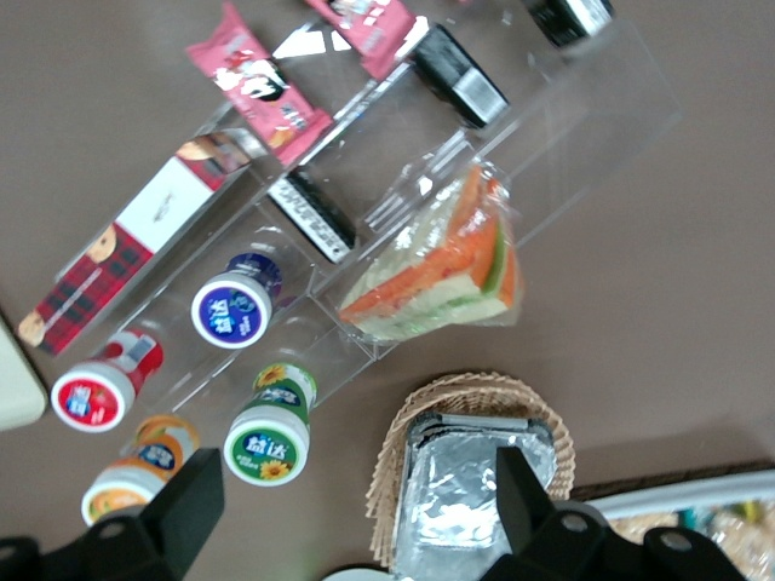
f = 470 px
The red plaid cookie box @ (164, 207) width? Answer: 0.039 metres.
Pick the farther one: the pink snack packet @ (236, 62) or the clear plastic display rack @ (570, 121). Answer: The clear plastic display rack.
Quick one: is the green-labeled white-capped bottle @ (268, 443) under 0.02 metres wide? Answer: Nope.
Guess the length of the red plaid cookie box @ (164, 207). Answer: 0.254 metres.
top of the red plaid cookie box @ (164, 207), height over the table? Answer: 0.112 metres.
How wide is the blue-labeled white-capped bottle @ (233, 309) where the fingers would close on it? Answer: 0.051 metres.
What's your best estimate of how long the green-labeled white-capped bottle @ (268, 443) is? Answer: 0.092 metres.
